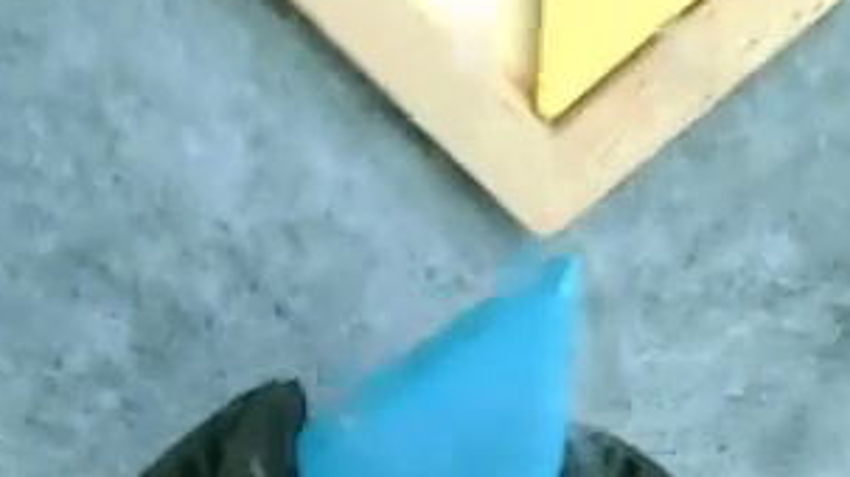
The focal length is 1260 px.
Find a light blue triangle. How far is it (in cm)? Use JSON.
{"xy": [436, 461], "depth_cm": 11.5}
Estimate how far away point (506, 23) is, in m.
0.136
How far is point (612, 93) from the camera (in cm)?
13.5
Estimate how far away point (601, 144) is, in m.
0.138
